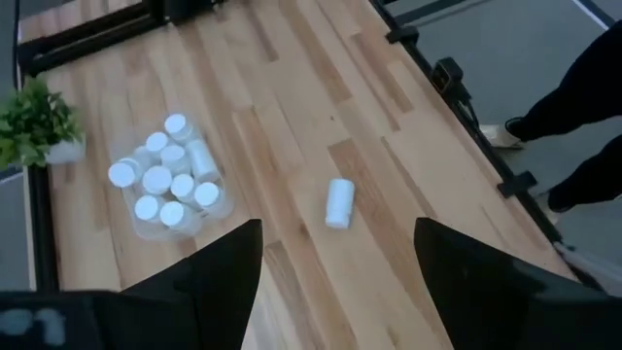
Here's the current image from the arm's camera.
Q: Which way across the photo must the small green plant seen at (37, 117) be dragged so that it reaches the bottle seen at (215, 203)? Choose right or left.
A) right
B) left
A: A
Q: Quick check: is the bottle seen at (215, 203) too wide for fingers that open to 0.022 m?
A) Yes
B) No
A: A
Q: vertically in the picture, does the small green plant seen at (37, 117) go down or up to reach the bottle seen at (215, 203)?
A) down
B) up
A: A
